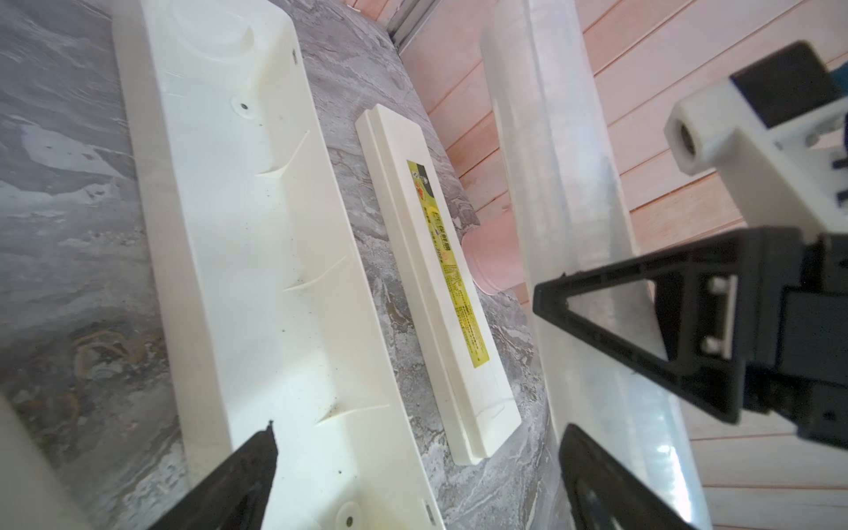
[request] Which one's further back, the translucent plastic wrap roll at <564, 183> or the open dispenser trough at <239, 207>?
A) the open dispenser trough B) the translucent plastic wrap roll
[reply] A) the open dispenser trough
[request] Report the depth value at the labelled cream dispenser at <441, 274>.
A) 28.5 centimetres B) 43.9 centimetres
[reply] A) 28.5 centimetres
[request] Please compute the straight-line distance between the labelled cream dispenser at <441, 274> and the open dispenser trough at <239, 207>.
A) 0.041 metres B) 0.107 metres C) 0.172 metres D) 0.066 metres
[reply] C) 0.172 metres
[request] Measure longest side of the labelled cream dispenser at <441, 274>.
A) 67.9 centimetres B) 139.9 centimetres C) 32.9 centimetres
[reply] C) 32.9 centimetres
